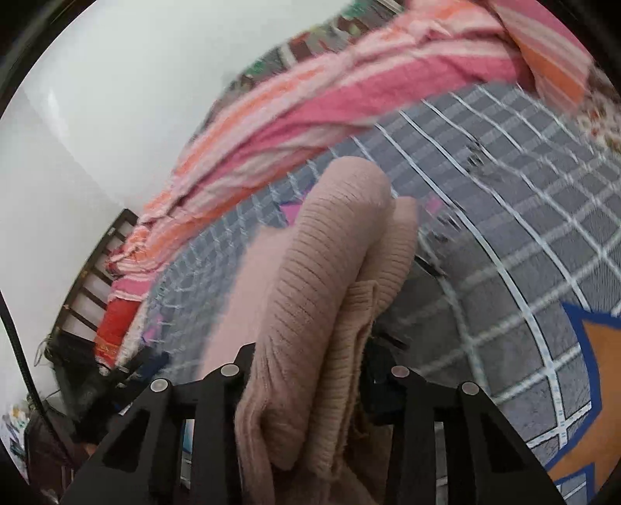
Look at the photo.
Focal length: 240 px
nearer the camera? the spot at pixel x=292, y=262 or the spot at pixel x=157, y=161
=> the spot at pixel x=292, y=262
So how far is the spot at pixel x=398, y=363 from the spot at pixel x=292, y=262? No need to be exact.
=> 11cm
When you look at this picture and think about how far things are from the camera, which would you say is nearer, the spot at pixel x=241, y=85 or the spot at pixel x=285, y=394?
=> the spot at pixel x=285, y=394
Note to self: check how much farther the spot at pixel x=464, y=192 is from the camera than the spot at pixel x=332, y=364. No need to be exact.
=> 12cm
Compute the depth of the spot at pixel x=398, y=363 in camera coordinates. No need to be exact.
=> 13cm
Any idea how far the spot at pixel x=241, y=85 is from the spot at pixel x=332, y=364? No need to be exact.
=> 63cm
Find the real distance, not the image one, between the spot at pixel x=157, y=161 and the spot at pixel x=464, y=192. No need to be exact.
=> 112cm
